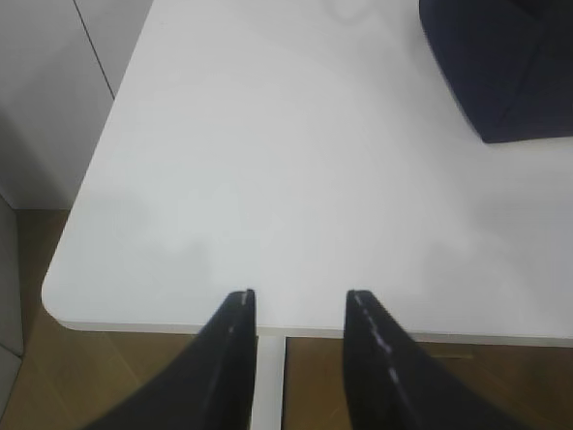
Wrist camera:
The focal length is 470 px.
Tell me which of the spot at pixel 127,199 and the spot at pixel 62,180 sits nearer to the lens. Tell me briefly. The spot at pixel 127,199, it seems.
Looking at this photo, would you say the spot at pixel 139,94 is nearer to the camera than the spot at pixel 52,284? No.
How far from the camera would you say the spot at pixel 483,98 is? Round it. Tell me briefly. Estimated at 0.42 metres.
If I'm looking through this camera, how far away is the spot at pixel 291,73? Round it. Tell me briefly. About 0.50 metres from the camera.
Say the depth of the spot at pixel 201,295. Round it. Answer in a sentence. It's 0.36 metres away.
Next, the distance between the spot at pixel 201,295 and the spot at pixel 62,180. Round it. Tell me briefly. Close to 1.00 metres.
